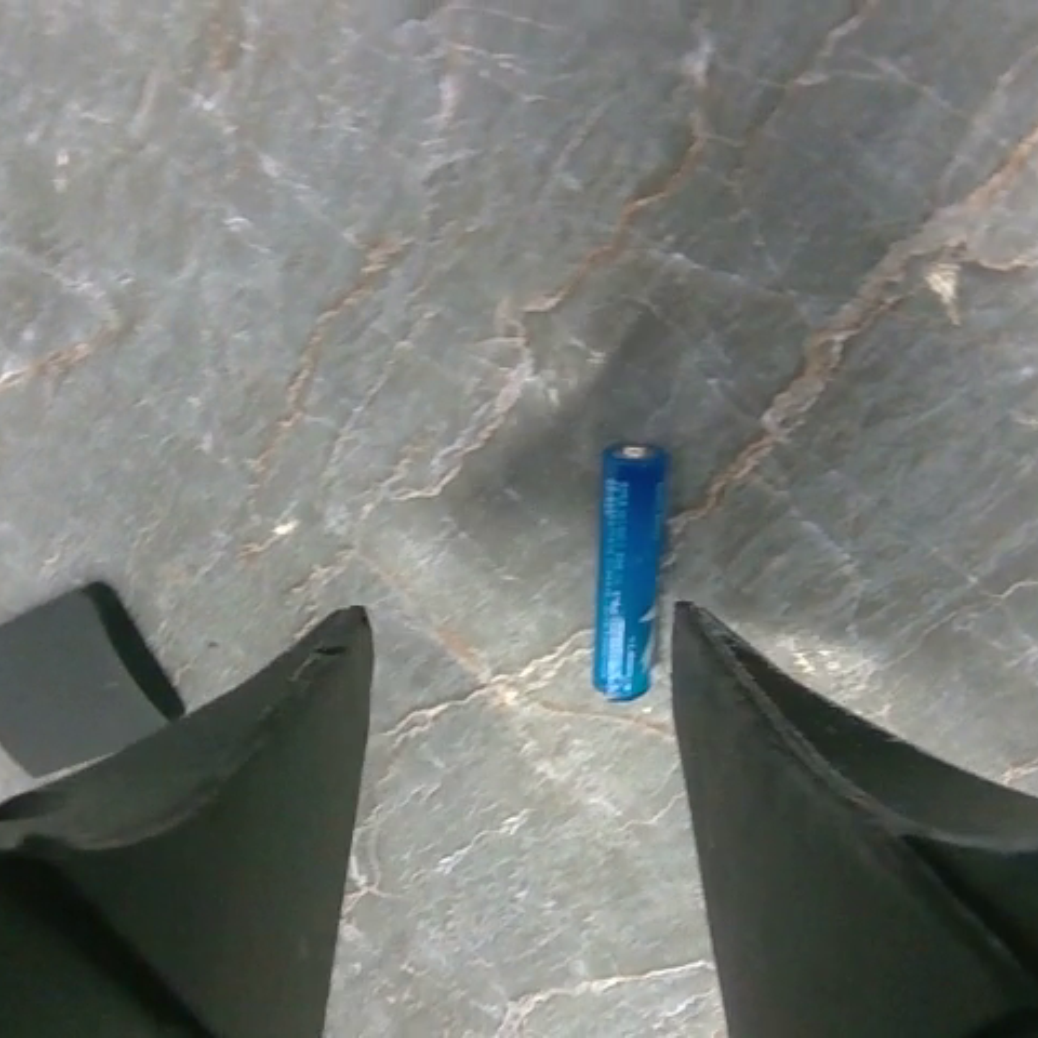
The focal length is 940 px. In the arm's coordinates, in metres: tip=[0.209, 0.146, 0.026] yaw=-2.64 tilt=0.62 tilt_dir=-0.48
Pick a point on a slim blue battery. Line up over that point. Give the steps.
Slim blue battery: at (626, 567)
Going straight down, the gripper lands at: (561, 581)
Offset right in the picture ≈ 0.015 m
Offset up in the picture ≈ 0.008 m
Picture right, in the arm's axes = (cos(yaw), sin(yaw)) = (cos(-2.64), sin(-2.64)) = (-0.877, -0.481)
Picture up, in the arm's axes = (-sin(yaw), cos(yaw)) = (0.481, -0.877)
Move = offset right × picture right + offset up × picture up = 0.015 × (-0.877, -0.481) + 0.008 × (0.481, -0.877) = (-0.009, -0.014) m
Target = tip + move = (0.209, 0.146) + (-0.009, -0.014) = (0.200, 0.132) m
Distance to move = √((-0.009)² + (-0.014)²) = 0.017 m
Lined up before moving (within 0.02 m)? 0.017 < 0.02, so yes
